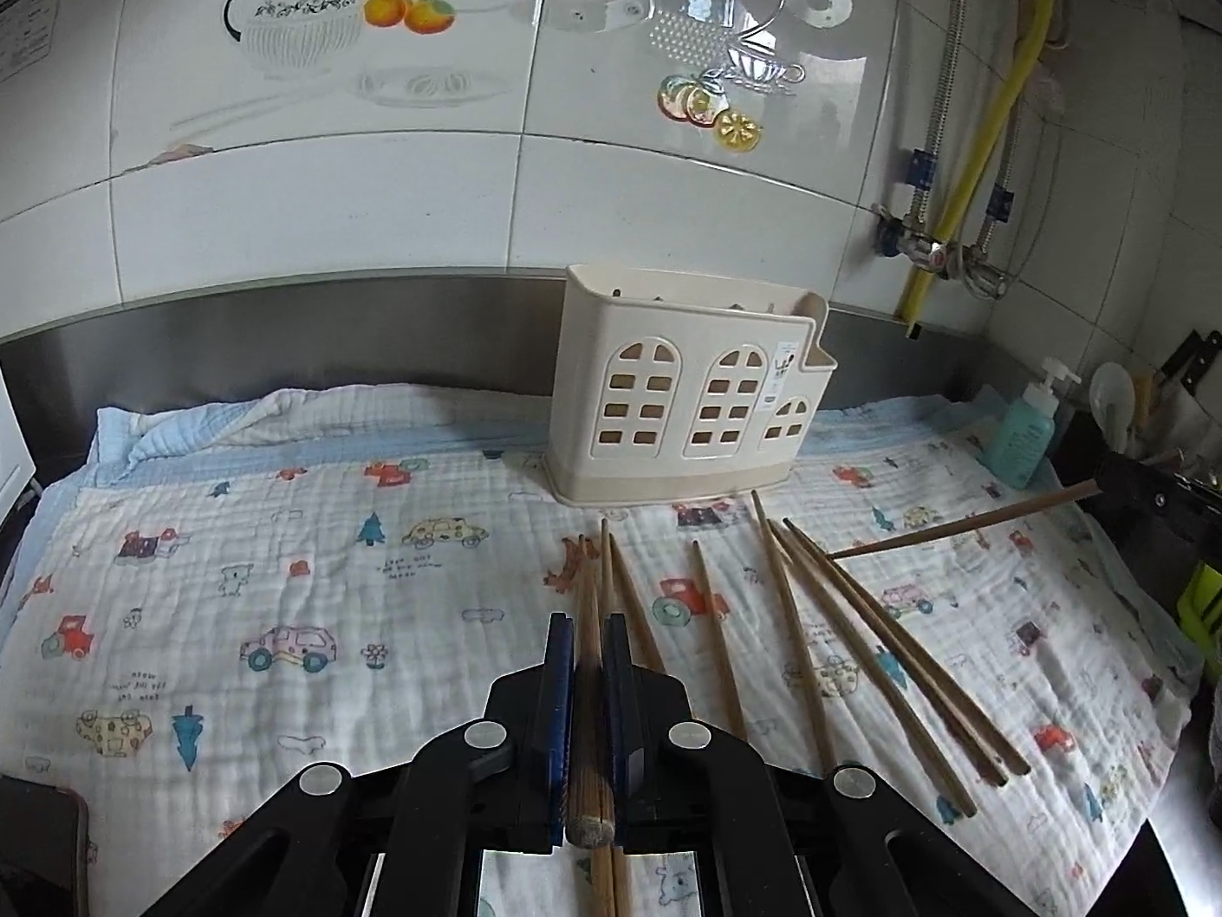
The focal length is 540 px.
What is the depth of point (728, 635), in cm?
27.9
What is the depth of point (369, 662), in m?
0.231
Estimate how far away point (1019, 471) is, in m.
0.474
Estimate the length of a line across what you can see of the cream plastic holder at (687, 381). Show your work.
Physical size ≈ 15.4 cm
Edge pixels: (681, 499), (706, 275)
Size in pixels = √((706 − 681)² + (499 − 275)²) = 225 px
